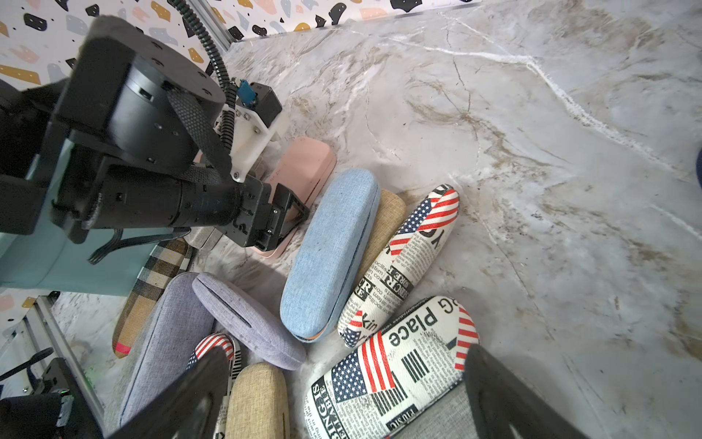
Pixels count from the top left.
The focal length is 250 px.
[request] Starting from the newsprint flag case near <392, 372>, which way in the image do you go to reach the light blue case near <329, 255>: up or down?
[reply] up
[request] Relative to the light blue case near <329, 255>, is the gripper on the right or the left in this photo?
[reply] right
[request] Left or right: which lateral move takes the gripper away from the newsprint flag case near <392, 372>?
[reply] left
